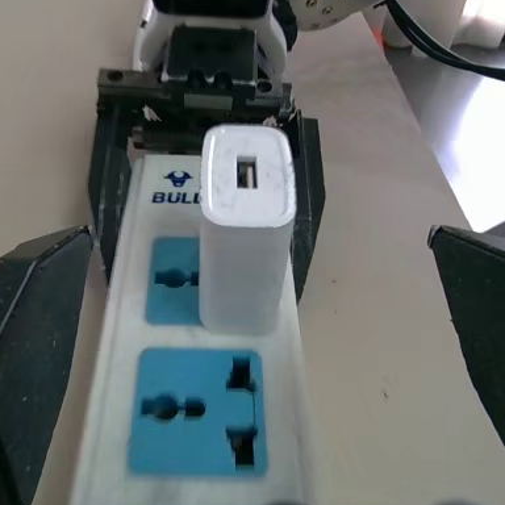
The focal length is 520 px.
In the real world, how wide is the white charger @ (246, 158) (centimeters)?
2.1 centimeters

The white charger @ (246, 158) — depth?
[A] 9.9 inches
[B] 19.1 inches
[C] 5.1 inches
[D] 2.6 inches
C

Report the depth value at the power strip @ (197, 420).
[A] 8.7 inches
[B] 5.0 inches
B

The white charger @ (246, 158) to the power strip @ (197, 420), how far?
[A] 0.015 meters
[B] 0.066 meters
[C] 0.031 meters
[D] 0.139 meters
B

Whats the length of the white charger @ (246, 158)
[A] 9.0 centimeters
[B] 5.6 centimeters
B

